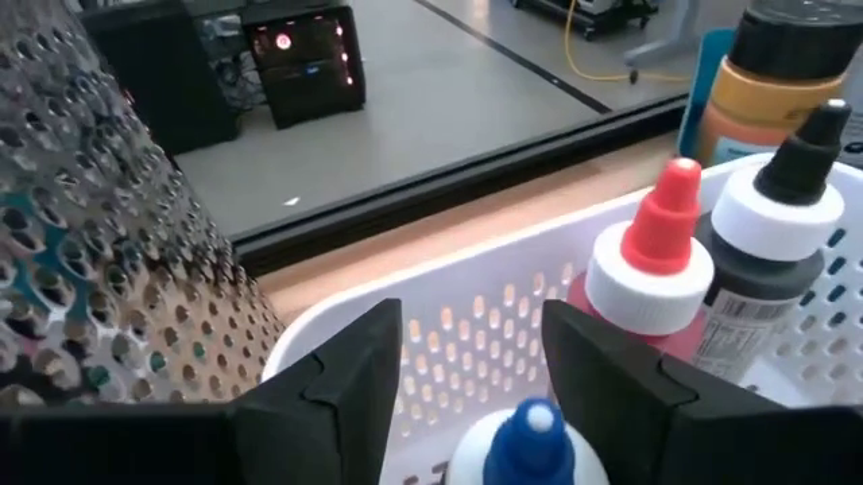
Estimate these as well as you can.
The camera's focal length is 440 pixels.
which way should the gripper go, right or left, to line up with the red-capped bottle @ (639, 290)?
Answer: right
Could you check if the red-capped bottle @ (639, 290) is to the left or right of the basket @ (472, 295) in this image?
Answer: right
